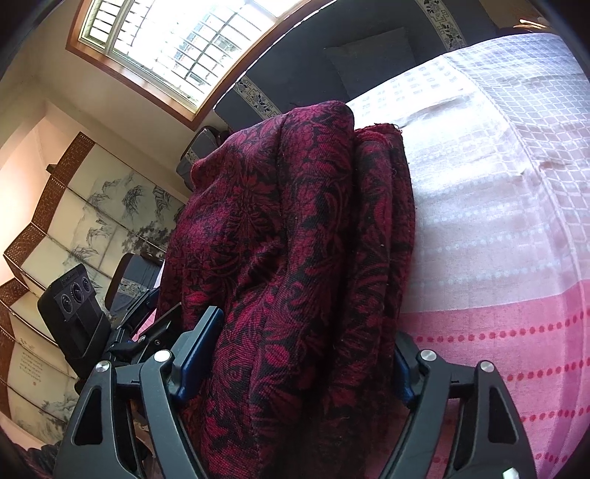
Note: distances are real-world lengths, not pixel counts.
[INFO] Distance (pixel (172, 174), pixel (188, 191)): 0.24 m
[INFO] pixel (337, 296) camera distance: 0.08 m
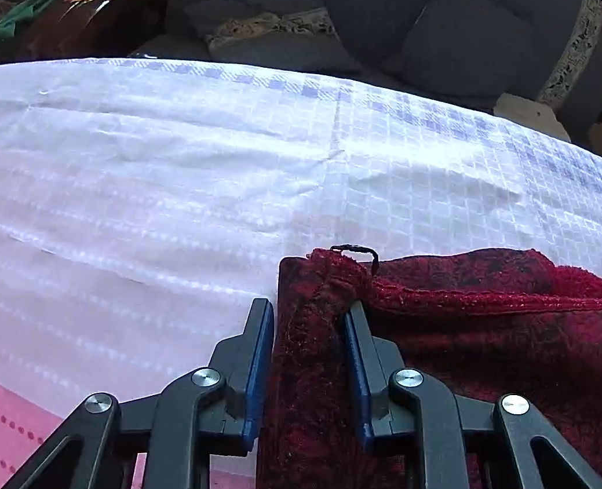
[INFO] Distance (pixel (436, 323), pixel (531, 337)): 0.04 m
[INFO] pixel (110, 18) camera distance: 0.59 m
